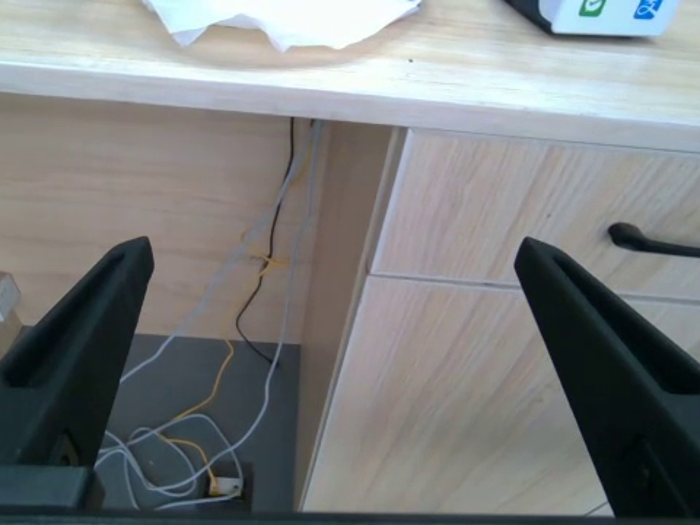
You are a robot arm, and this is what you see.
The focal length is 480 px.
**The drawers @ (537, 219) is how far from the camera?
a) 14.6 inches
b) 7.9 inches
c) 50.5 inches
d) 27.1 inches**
a) 14.6 inches

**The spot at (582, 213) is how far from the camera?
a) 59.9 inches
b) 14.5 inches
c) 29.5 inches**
b) 14.5 inches

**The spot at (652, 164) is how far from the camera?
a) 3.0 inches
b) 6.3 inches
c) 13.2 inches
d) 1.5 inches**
c) 13.2 inches

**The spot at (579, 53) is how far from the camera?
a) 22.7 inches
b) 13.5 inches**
b) 13.5 inches

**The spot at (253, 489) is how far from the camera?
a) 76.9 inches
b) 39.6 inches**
b) 39.6 inches

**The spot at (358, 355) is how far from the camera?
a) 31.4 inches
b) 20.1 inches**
b) 20.1 inches

